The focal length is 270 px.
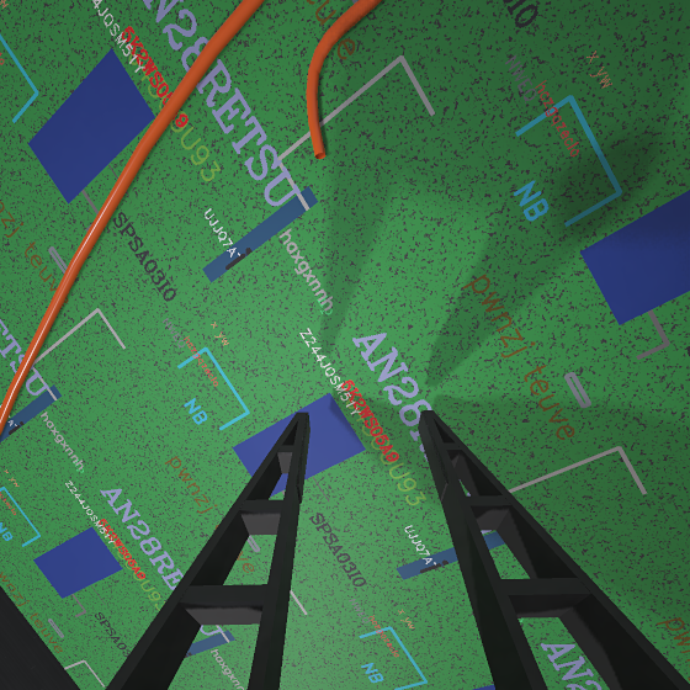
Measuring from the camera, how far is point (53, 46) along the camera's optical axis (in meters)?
0.134

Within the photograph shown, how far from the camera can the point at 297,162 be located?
0.126m

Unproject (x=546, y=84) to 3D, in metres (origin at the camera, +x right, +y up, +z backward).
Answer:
(0.081, 0.104, -0.107)

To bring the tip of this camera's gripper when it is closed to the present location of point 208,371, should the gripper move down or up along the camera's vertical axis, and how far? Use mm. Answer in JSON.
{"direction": "up", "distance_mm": 20}

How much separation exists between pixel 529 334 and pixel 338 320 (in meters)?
0.090

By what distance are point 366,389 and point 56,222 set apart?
0.197 metres

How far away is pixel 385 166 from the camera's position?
4.74 inches

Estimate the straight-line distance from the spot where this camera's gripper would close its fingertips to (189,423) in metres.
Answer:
0.109

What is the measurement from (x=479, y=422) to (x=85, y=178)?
0.797ft

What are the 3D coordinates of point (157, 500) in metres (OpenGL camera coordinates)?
(-0.122, -0.101, -0.173)

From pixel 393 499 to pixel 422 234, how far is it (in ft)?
0.455

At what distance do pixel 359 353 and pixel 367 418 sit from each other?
0.117 ft

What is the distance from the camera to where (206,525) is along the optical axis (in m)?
0.170

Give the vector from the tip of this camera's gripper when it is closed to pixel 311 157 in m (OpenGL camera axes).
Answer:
(-0.025, 0.123, -0.001)

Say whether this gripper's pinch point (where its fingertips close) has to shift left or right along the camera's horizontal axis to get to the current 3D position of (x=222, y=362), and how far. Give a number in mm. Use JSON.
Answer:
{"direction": "left", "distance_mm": 78}

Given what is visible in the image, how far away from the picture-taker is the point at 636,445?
0.124 meters

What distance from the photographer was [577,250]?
0.115 metres

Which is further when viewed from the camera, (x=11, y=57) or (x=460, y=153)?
(x=11, y=57)

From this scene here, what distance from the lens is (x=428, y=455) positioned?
0.365 ft

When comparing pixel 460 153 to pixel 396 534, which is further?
pixel 396 534

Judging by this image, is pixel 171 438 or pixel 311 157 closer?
pixel 311 157

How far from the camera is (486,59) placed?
0.108m

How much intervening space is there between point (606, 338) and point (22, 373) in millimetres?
322

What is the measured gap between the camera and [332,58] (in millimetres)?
116

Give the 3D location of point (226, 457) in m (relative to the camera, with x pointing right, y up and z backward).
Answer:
(-0.071, -0.067, -0.159)
